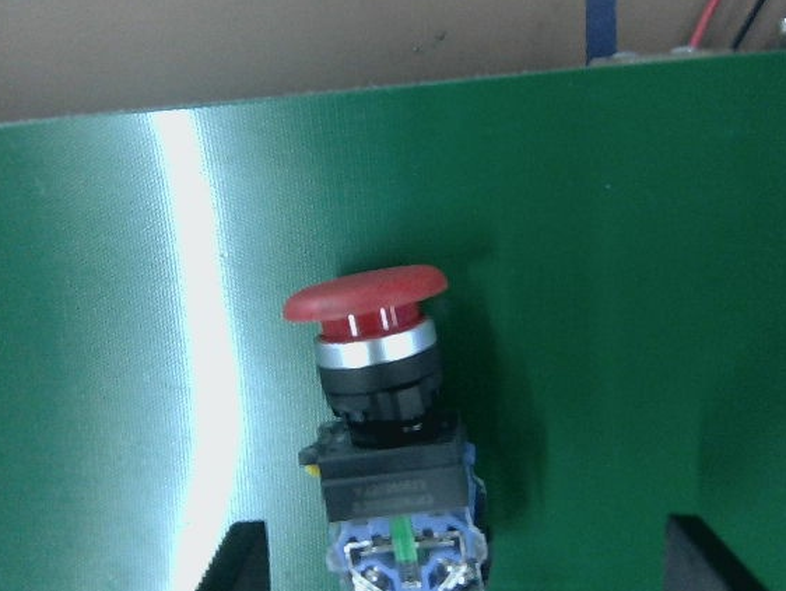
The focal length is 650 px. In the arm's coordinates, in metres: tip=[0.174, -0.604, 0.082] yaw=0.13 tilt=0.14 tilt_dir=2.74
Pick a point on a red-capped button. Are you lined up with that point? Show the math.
Red-capped button: at (372, 304)
Where the gripper would land: (461, 532)
Error right in the image ≈ -0.019 m
Error up in the image ≈ 0.057 m
Image right, in the arm's axes = (cos(yaw), sin(yaw)) = (cos(0.13), sin(0.13)) = (0.992, 0.130)
Image up, in the arm's axes = (-sin(yaw), cos(yaw)) = (-0.130, 0.992)
Move = error right × image right + error up × image up = -0.019 × (0.992, 0.130) + 0.057 × (-0.130, 0.992) = (-0.026, 0.054) m
Target = tip + move = (0.174, -0.604) + (-0.026, 0.054) = (0.148, -0.550) m
Distance to move = √((-0.026)² + 0.054²) = 0.060 m
Lined up (within 0.02 m)? 0.060 ≥ 0.02, so no
